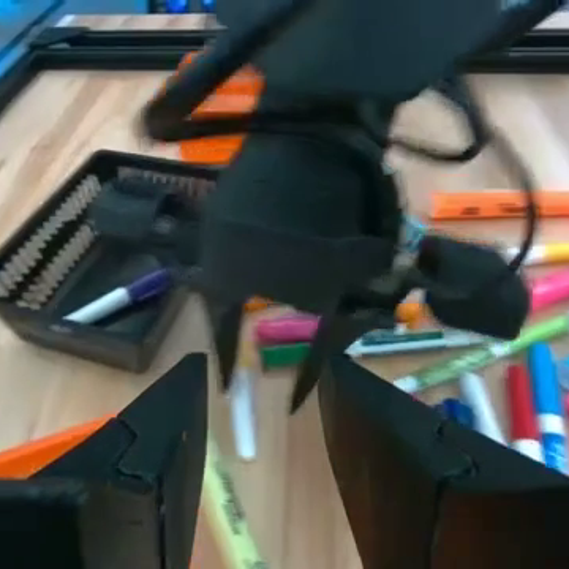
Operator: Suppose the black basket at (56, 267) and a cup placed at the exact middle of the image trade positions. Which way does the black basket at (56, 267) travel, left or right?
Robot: Right.
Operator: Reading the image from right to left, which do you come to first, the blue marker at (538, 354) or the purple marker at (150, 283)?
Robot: The blue marker.
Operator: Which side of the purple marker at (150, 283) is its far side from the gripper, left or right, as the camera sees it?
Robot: Left.
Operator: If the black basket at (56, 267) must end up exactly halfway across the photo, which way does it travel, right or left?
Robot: Right.
